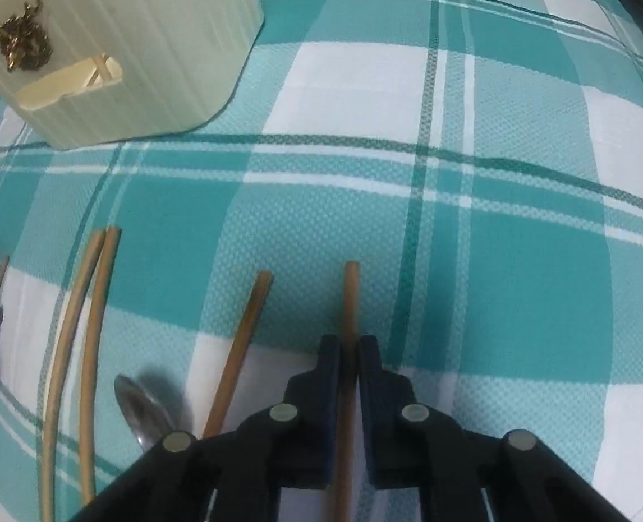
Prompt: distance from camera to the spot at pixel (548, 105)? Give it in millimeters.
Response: Its depth is about 147 mm.

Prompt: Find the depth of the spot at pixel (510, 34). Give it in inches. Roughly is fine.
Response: 7 in.

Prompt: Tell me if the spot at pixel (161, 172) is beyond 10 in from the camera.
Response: no

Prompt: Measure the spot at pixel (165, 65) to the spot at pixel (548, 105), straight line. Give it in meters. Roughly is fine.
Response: It's about 0.20 m.

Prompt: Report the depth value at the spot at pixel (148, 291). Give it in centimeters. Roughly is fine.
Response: The spot at pixel (148, 291) sits about 14 cm away.

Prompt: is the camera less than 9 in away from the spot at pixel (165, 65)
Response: yes

